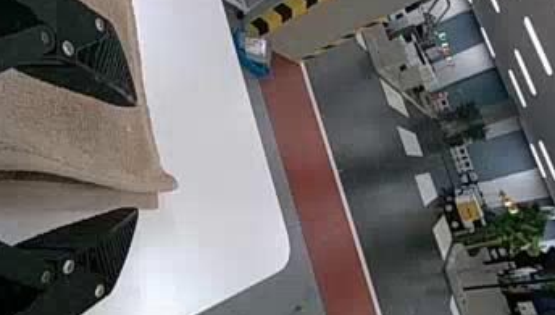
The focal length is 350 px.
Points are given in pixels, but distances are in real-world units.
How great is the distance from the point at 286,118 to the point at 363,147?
1.785 metres

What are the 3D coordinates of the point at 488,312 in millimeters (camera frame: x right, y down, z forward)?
(4475, 3304, 7632)

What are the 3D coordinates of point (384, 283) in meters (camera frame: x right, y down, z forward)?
(0.994, 1.173, 3.305)

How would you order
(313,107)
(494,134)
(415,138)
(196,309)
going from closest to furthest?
1. (196,309)
2. (313,107)
3. (415,138)
4. (494,134)

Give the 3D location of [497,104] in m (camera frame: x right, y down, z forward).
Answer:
(7.387, -1.792, 12.027)

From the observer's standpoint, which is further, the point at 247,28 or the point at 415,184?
the point at 415,184

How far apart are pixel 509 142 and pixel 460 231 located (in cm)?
671.2

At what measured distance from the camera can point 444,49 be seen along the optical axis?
1138.4 cm

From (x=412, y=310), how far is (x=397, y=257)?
544mm

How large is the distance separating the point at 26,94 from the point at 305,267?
211.1 centimetres

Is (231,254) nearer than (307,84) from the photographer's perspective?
Yes

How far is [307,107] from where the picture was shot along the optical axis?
10.135 ft

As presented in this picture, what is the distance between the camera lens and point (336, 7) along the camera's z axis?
235.5 cm

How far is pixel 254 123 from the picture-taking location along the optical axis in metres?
0.499

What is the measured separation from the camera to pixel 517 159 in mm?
12497

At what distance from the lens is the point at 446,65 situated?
38.434 feet

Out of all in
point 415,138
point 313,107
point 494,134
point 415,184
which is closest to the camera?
point 313,107

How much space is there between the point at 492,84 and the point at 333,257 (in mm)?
11881

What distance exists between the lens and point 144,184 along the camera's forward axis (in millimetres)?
269

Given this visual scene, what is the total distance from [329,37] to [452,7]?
10.196 meters

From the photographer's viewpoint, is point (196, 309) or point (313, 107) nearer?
point (196, 309)

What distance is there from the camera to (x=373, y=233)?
347.9cm

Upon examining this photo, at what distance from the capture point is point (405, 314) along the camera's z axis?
11.529ft
